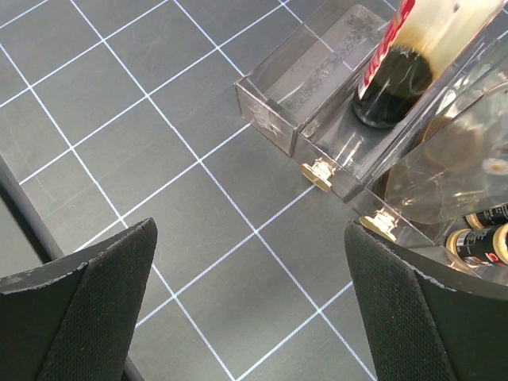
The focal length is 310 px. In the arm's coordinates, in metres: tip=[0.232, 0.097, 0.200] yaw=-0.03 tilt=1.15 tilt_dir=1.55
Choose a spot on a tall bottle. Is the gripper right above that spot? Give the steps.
Tall bottle: at (429, 32)
Where the gripper would land: (252, 255)
Gap right in the image ≈ 0.127 m
Gap up in the image ≈ 0.148 m
Image right, in the arm's axes = (cos(yaw), sin(yaw)) = (cos(-0.03), sin(-0.03)) = (1.000, -0.030)
Image up, in the arm's axes = (-sin(yaw), cos(yaw)) = (0.030, 1.000)
Move = gap right × image right + gap up × image up = 0.127 × (1.000, -0.030) + 0.148 × (0.030, 1.000) = (0.131, 0.144) m
Target = tip + move = (0.232, 0.097) + (0.131, 0.144) = (0.363, 0.241) m
Length of the move = √(0.131² + 0.144²) = 0.195 m
Lined up (within 0.02 m)? 0.195 ≥ 0.02, so no
